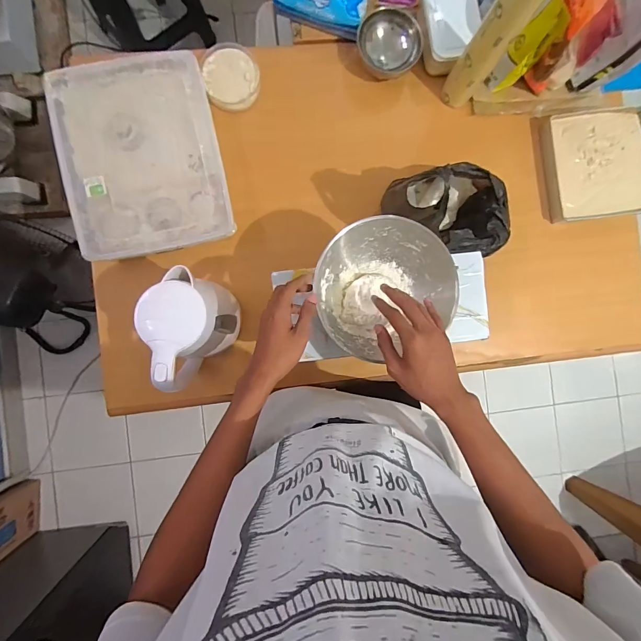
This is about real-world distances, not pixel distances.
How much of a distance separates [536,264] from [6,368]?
1.677m

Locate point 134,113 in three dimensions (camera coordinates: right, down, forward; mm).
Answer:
(-343, -382, 655)

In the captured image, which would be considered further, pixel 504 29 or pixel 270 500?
pixel 504 29

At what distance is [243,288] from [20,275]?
2.613 ft

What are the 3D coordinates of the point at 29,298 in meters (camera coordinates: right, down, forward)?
(-0.903, -0.067, 1.097)

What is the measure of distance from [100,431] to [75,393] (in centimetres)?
21.5

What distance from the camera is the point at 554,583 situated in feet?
1.146

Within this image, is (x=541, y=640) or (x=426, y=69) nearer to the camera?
(x=541, y=640)

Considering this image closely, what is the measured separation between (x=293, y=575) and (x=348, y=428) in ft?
0.594

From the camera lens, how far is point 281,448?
388 mm

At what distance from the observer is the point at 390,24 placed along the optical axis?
70.2 cm

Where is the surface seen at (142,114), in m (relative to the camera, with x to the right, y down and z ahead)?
(-0.330, -0.382, 0.658)

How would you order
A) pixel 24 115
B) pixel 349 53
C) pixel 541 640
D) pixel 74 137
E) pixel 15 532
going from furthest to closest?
pixel 15 532, pixel 24 115, pixel 349 53, pixel 74 137, pixel 541 640

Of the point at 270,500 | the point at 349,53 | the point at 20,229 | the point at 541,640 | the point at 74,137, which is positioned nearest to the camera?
the point at 541,640

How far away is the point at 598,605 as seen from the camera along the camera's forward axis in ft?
1.004

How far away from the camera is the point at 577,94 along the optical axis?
2.583 ft

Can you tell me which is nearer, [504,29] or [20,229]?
[504,29]

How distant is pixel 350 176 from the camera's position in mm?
750

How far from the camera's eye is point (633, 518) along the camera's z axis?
1263 millimetres

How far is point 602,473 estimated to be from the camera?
1635 mm

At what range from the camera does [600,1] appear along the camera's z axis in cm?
55.1

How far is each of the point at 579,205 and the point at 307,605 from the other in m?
0.879

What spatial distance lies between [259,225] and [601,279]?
750 millimetres
